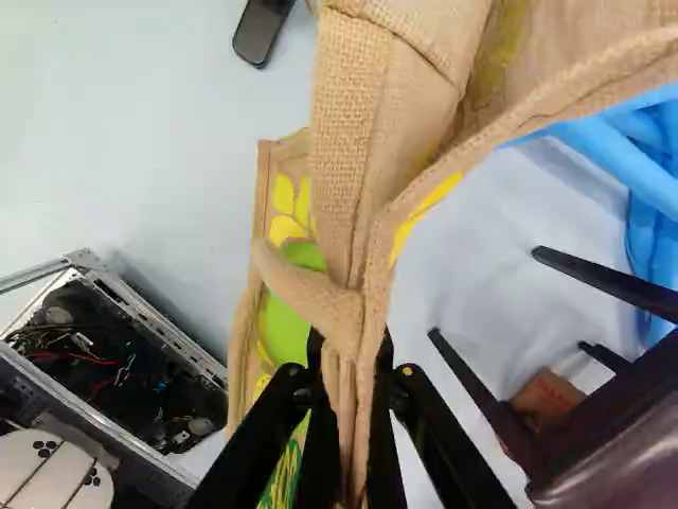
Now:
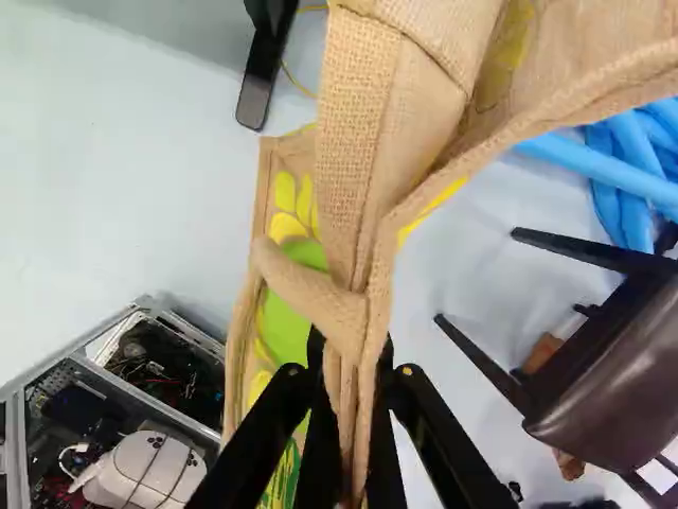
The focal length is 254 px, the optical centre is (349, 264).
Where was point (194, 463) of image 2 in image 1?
[95, 482]
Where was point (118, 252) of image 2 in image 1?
[63, 192]
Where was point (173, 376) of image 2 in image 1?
[103, 356]
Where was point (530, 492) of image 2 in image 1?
out of view
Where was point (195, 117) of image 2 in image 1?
[182, 37]
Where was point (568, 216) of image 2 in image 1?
[596, 244]
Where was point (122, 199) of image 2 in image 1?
[76, 127]
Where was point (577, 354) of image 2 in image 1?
[608, 413]
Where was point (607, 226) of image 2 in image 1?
[634, 261]
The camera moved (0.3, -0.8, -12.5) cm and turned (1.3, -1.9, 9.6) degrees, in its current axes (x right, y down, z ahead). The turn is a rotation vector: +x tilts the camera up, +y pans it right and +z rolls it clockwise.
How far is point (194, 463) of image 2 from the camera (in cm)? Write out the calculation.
Same point in image 1: (95, 482)
Lens distortion: too large to triangulate
Depth: about 44.4 cm
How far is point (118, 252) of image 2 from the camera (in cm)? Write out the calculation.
Same point in image 1: (63, 192)
Lens distortion: too large to triangulate
Depth: about 69.8 cm
